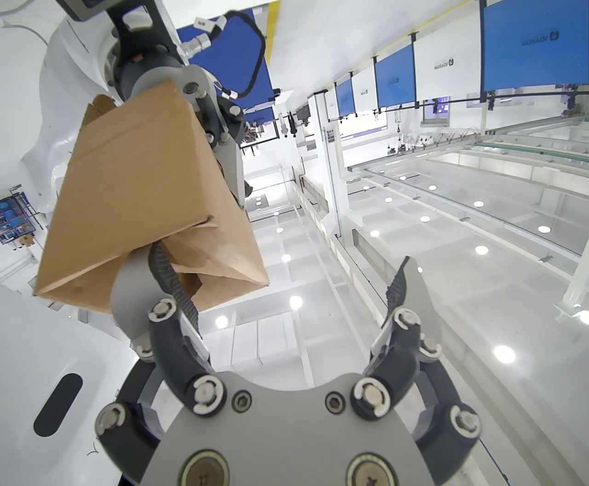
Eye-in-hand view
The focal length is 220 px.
viewer distance to the point at [399, 292] - 0.10 metres.
the point at [389, 71] / the carton at [138, 193] distance - 5.19 metres.
the point at [335, 53] z-depth - 3.31 metres.
